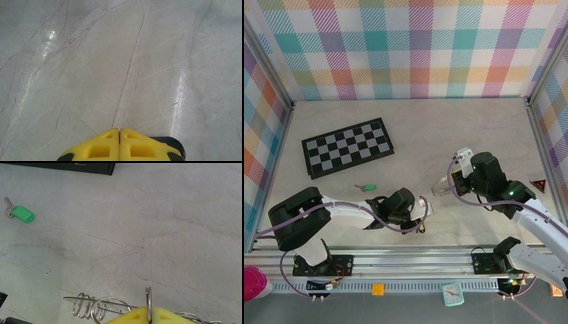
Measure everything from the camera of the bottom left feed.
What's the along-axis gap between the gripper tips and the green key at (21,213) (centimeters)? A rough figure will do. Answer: 26 centimeters
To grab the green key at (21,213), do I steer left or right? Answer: left
